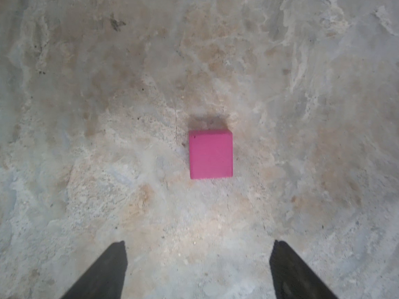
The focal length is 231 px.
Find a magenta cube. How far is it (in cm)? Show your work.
Pixel: (211, 154)
Edge pixels: (210, 129), (211, 178)
Size in pixels = sqrt((211 - 210)**2 + (178 - 129)**2) = 49 px
Actual size ~ 3.2 cm
Depth = focal length * actual size / size in pixels = 231 * 3.2 / 49 = 15.1 cm
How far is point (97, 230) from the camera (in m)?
0.176
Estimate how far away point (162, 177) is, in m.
0.173
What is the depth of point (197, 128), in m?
0.170
